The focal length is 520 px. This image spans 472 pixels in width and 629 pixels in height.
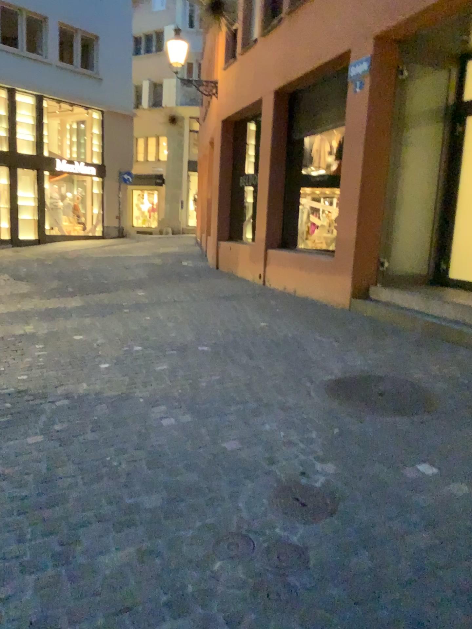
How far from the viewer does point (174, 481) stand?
7.77ft

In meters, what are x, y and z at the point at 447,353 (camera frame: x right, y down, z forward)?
(1.81, 0.40, 4.44)

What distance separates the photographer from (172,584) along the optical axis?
68.5 inches

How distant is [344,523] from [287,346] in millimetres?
2595

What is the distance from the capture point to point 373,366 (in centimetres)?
404

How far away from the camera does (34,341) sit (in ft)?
16.1

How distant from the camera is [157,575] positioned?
70.4 inches

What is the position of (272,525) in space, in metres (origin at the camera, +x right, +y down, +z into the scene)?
(0.15, 0.87, 2.06)

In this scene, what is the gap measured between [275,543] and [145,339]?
10.4 ft

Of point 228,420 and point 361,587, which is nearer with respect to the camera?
point 361,587

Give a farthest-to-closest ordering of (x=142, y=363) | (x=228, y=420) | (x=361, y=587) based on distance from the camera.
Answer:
(x=142, y=363) → (x=228, y=420) → (x=361, y=587)

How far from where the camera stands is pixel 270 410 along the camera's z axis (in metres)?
3.18

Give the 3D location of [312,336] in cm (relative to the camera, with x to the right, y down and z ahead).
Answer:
(74, 28, 498)

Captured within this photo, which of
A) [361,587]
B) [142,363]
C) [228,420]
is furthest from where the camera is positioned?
[142,363]

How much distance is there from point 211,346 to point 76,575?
9.58 ft

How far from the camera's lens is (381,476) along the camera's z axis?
242 cm

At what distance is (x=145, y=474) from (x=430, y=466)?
4.48 feet

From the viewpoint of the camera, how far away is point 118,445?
8.91 feet

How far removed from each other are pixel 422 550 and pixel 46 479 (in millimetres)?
1618

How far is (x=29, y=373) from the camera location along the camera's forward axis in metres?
3.89

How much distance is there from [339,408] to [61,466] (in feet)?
5.43

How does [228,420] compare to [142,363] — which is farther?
[142,363]
